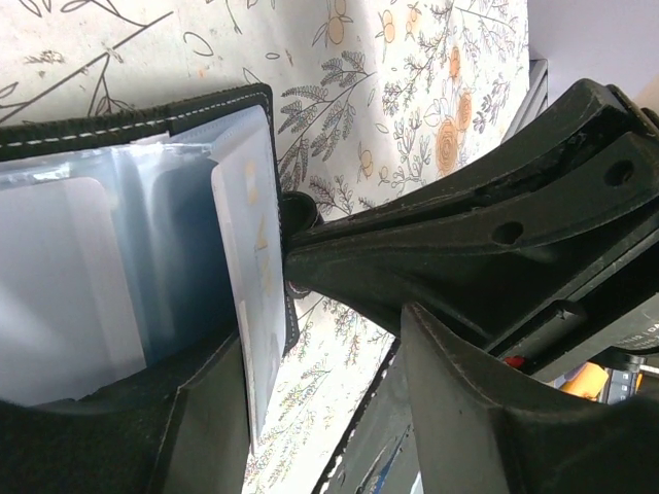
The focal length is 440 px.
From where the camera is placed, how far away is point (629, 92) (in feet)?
1.64

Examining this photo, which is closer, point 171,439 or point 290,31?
point 171,439

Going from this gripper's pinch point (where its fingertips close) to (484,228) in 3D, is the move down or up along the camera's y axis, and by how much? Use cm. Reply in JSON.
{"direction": "up", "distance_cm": 2.6}

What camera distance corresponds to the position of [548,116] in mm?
147

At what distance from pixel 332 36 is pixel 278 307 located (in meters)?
0.12

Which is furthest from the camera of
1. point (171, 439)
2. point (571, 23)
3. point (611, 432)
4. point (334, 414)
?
point (571, 23)

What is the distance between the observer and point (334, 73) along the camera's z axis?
0.627ft

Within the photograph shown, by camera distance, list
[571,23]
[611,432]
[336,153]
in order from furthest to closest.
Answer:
[571,23] → [336,153] → [611,432]

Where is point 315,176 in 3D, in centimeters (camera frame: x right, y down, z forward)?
(-0.6, -3.0, 19.0)

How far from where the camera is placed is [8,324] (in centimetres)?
9.4

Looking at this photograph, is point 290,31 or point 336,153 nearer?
point 290,31

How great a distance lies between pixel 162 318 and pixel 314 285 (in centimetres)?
5.9

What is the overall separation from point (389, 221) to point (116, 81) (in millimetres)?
94

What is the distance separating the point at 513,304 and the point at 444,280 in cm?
2.4

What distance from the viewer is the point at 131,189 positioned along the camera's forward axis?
11.1cm

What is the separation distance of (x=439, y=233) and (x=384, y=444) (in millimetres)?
188

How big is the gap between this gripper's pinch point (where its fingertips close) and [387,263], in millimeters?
23

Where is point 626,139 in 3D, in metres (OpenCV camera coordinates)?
(0.083, -0.030, 0.120)

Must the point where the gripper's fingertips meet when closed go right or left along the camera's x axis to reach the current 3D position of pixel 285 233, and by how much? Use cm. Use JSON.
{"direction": "left", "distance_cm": 1.8}

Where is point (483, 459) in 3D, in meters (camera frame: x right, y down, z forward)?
(0.022, 0.030, 0.062)

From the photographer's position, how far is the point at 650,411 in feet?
0.11

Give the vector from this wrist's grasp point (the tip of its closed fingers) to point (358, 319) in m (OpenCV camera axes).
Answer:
(0.014, 0.019, 0.087)

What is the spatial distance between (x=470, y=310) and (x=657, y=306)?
0.182 ft

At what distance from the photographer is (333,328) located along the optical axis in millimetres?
217

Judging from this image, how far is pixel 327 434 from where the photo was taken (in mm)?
227

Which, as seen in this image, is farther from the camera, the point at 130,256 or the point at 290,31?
the point at 290,31

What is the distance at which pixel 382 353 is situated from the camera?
26.5cm
